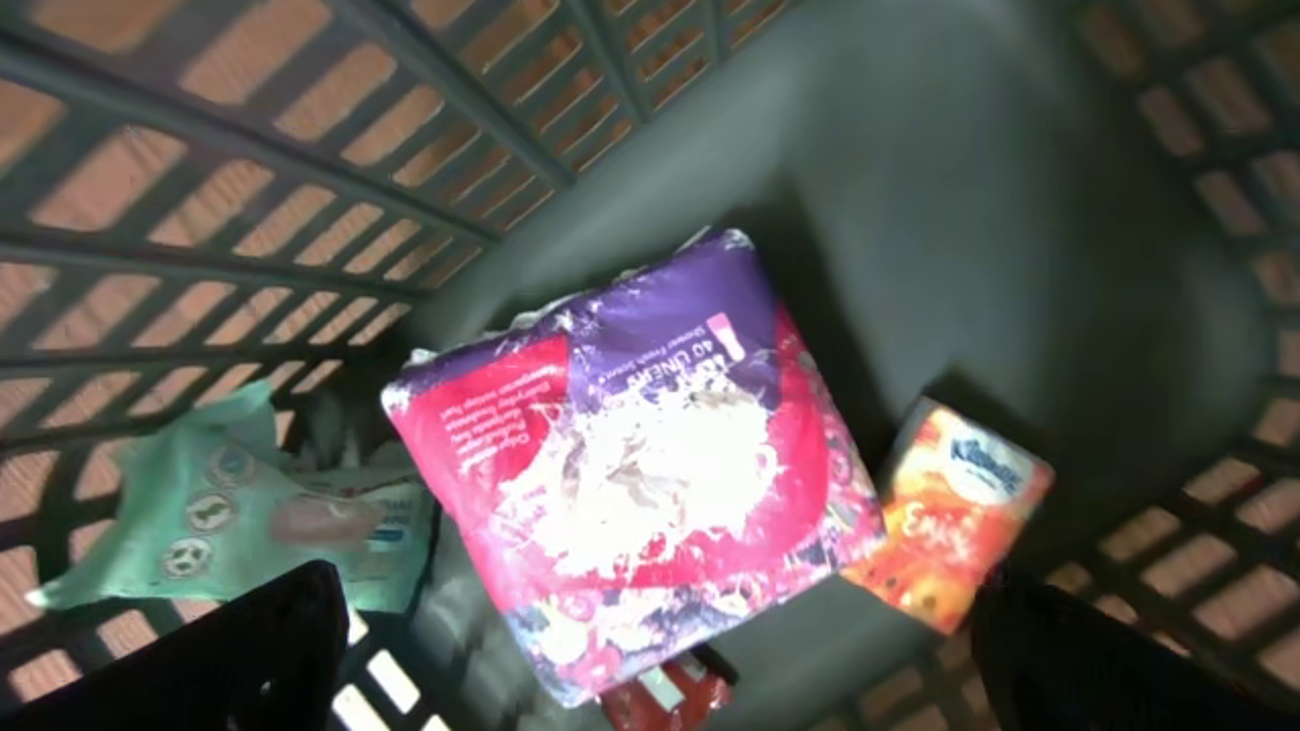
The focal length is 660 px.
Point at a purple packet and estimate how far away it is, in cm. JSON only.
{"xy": [651, 447], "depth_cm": 20.9}
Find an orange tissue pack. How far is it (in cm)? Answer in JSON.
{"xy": [949, 514], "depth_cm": 23.7}
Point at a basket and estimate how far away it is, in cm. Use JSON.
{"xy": [1057, 204], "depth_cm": 24.4}
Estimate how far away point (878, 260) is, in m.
0.254
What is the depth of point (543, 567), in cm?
20.9
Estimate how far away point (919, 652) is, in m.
0.259
